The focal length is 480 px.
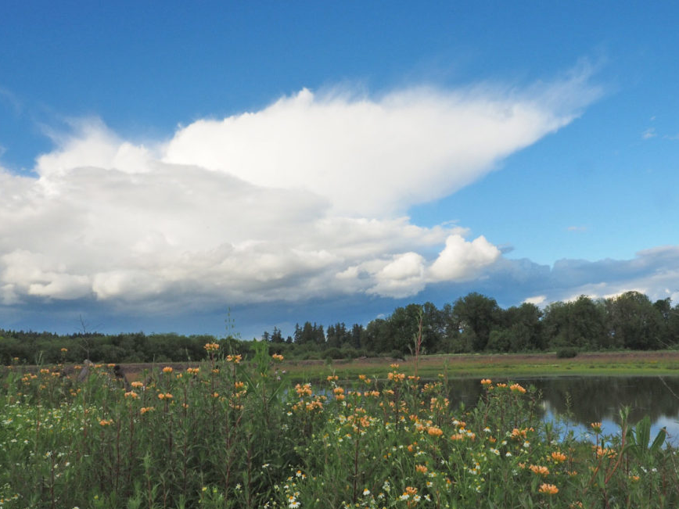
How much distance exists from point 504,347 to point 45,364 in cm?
6895

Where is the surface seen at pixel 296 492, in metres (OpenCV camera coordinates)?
(-0.29, 1.65, 3.34)

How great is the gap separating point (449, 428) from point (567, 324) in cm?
8124

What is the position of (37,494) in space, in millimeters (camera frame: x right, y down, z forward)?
(-2040, 1631, 3374)

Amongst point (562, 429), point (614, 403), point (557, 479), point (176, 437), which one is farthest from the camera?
point (614, 403)

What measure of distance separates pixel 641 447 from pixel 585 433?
571 mm

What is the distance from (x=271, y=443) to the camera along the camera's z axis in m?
4.16

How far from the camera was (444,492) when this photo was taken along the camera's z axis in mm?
2975

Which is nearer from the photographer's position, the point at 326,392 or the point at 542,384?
the point at 326,392

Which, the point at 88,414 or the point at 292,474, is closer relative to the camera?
the point at 292,474

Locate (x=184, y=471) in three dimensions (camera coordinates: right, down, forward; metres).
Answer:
(-1.14, 1.61, 3.63)

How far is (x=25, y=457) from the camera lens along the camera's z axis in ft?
17.6

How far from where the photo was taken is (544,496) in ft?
9.53

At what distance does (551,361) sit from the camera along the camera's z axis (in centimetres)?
5471

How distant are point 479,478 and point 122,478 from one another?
8.85 feet

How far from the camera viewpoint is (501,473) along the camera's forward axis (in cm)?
307

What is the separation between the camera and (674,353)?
155 feet

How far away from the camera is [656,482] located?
3.22 meters

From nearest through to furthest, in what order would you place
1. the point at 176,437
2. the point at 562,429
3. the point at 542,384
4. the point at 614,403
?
the point at 176,437, the point at 562,429, the point at 614,403, the point at 542,384

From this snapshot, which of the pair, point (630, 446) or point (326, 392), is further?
point (326, 392)

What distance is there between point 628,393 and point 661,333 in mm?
58319

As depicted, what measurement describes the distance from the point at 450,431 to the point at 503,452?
45cm

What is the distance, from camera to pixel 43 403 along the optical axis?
8.58m
